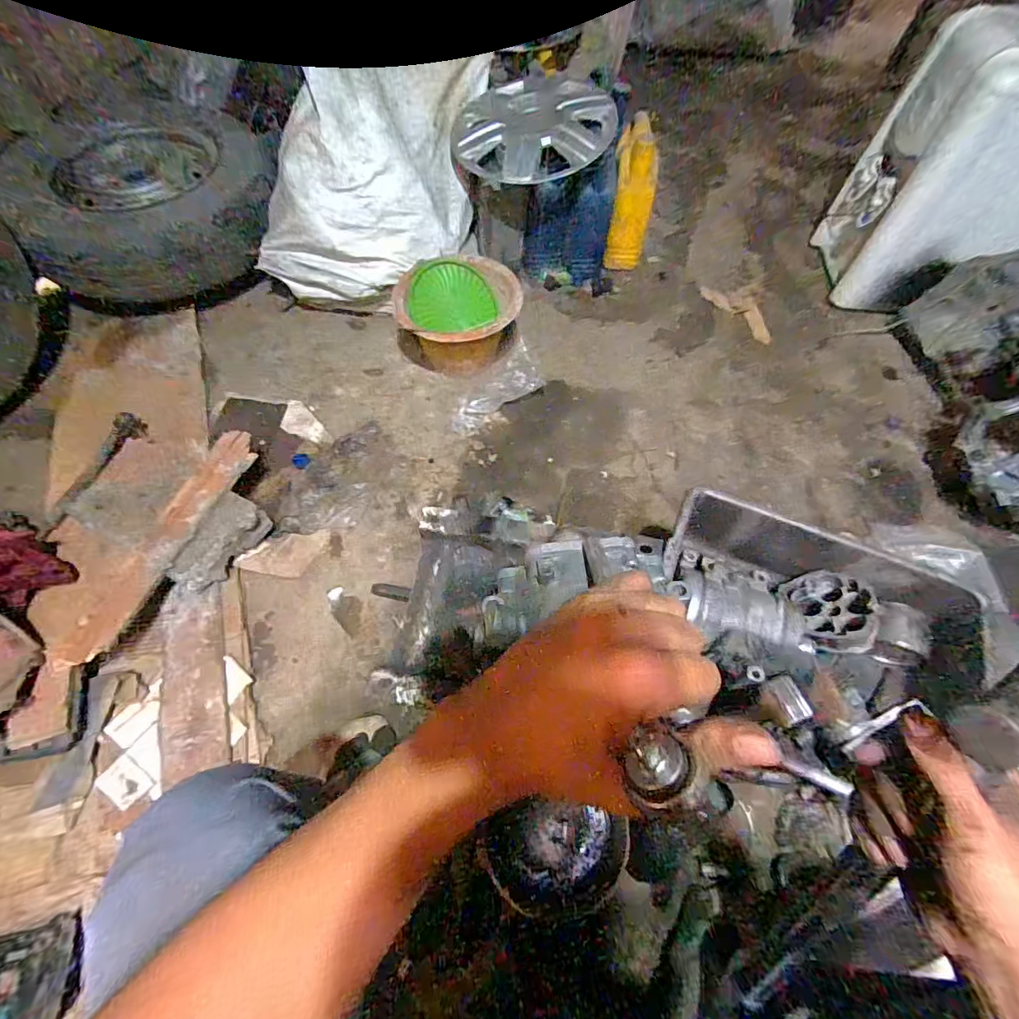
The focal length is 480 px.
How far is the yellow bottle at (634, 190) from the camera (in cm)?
115.3
